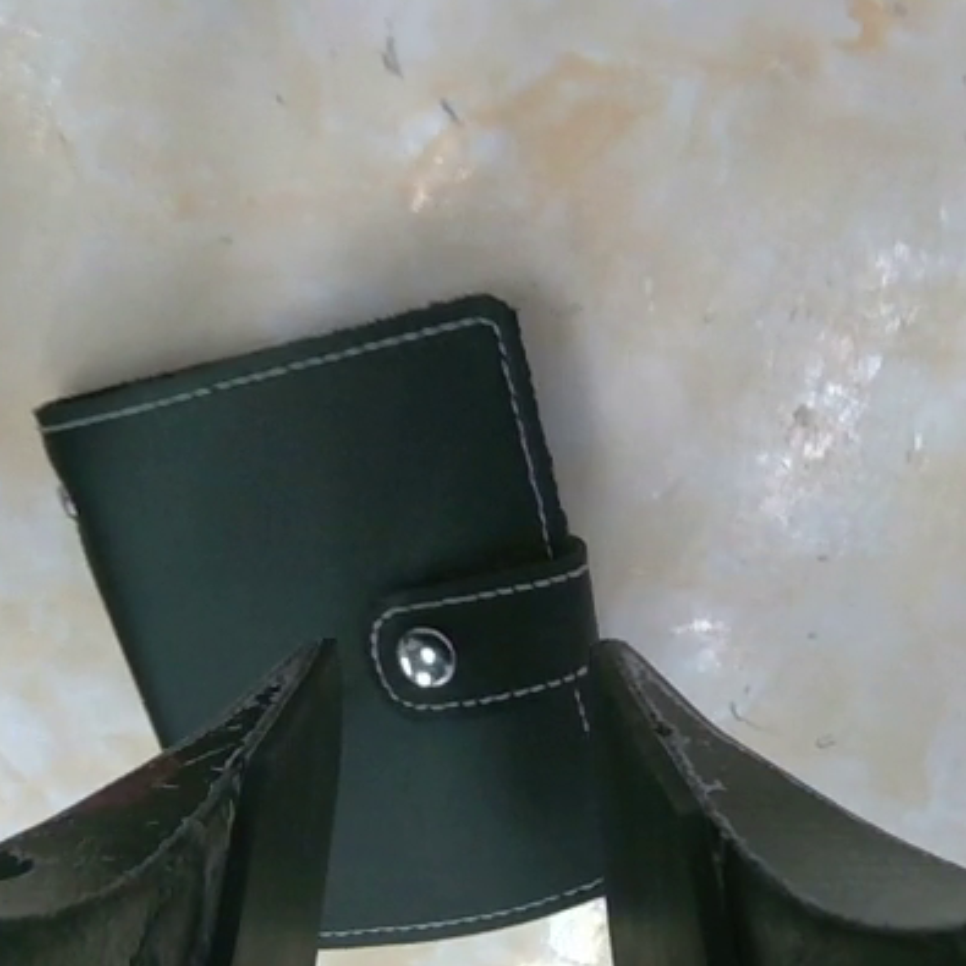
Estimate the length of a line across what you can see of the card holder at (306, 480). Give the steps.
Physical size ≈ 10.5 cm
Edges: (271, 348), (445, 934)
Apparent size = √((445 - 271)² + (934 - 348)²) = 611 px
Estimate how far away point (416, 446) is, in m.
0.162
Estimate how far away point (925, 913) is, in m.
0.062
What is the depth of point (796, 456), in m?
0.175
